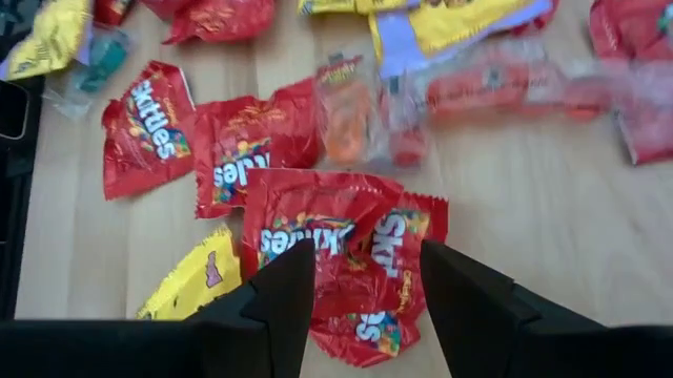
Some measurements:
Along its own axes, the gripper should go toward the glossy red packet near column 256, row 132 by 54 millimeters left and 21 millimeters up.
To be level with the glossy red packet near column 256, row 132, the gripper must still advance 85 millimeters.
